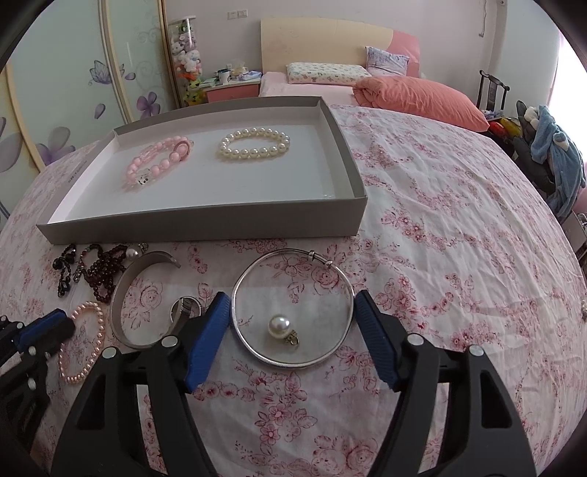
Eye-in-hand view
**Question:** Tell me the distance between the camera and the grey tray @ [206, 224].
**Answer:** about 13.3 cm

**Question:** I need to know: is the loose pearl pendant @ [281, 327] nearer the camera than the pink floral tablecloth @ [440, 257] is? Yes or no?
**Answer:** yes

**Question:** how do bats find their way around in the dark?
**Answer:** Most bats use echolocation, making high-pitched calls and listening for the echoes.

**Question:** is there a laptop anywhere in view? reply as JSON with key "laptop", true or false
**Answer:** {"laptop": false}

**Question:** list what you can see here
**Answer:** A white tray with bracelets in it, more bracelets and a bangle on a floral cloth, a gripper with blue fingertips, and a bed with pillows in the background.

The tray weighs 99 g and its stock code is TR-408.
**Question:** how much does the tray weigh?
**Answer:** 99 g

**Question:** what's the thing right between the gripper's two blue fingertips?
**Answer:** a thin round metal bangle

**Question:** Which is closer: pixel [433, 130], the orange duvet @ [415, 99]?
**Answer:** pixel [433, 130]

